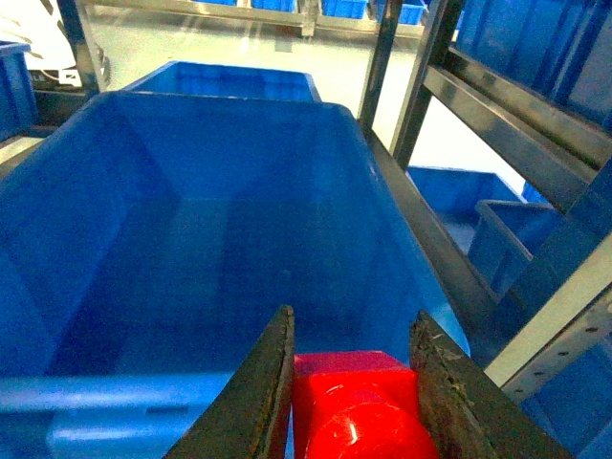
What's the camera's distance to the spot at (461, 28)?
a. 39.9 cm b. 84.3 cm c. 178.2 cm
b.
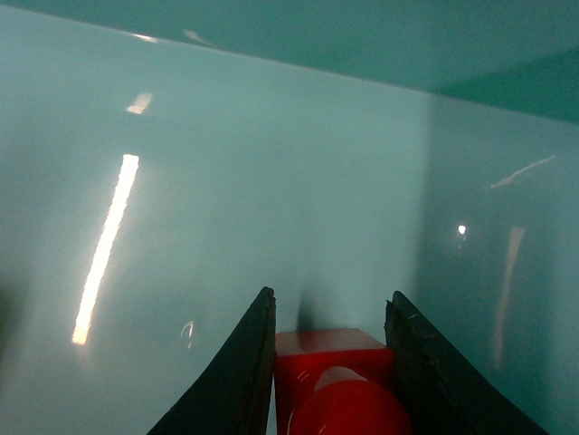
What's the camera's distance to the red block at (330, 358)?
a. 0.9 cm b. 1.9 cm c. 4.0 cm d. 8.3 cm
d.
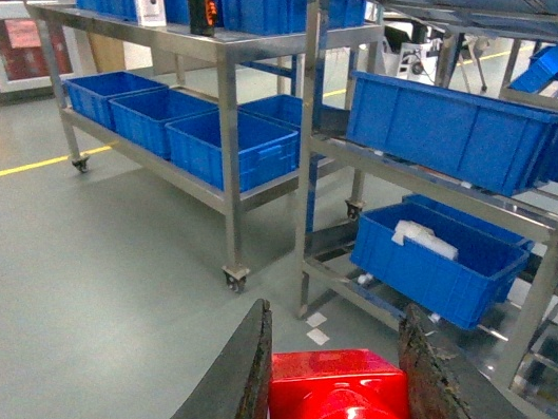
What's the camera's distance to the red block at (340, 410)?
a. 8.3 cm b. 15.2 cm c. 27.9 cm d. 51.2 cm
a.
